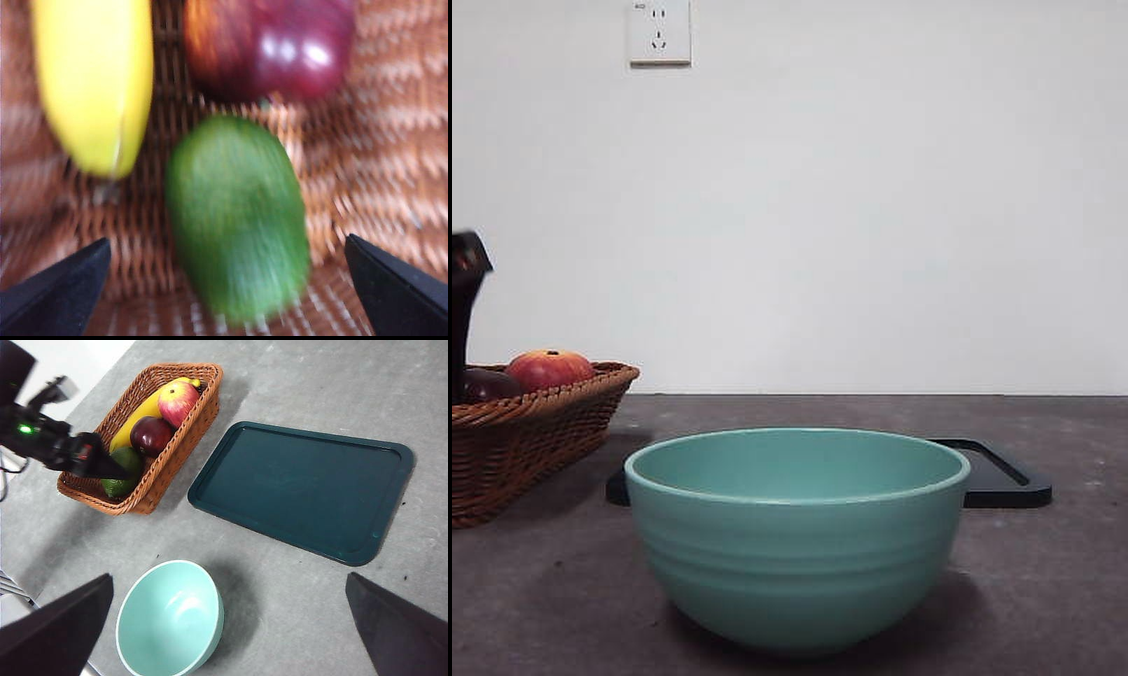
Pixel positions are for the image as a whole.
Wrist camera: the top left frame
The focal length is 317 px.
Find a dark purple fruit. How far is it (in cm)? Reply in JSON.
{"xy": [280, 45], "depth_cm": 10.1}
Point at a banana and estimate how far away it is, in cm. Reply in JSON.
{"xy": [95, 78], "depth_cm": 10.4}
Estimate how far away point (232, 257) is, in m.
0.109
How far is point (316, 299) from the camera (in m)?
0.161
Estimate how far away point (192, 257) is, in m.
0.115
